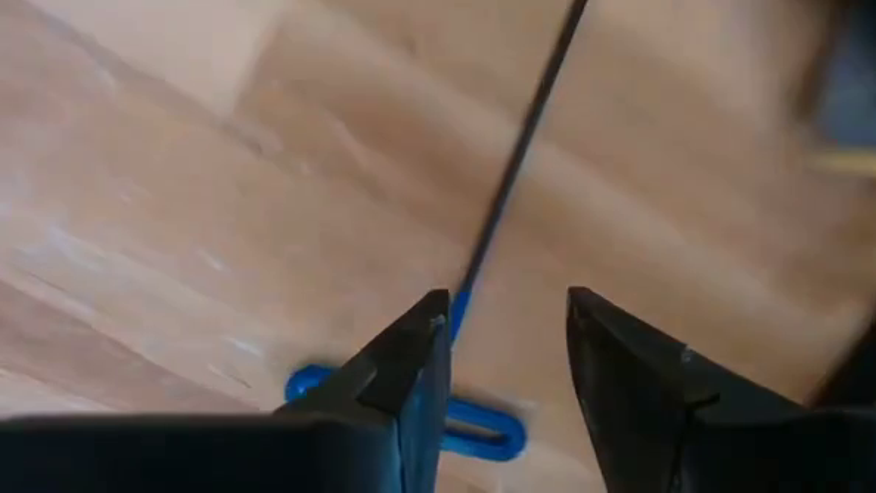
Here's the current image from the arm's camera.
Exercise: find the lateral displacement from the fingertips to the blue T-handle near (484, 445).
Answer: 0.6 centimetres left
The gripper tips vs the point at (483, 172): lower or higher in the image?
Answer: Lower
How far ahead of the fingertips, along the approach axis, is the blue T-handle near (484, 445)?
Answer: Approx. 3.0 centimetres
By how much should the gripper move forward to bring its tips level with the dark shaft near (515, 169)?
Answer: Approx. 5.2 centimetres
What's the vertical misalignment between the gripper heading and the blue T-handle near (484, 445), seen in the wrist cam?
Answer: 7.1 centimetres down
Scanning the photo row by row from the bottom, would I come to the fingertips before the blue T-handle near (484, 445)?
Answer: No
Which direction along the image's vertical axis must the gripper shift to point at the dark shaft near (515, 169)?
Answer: Up
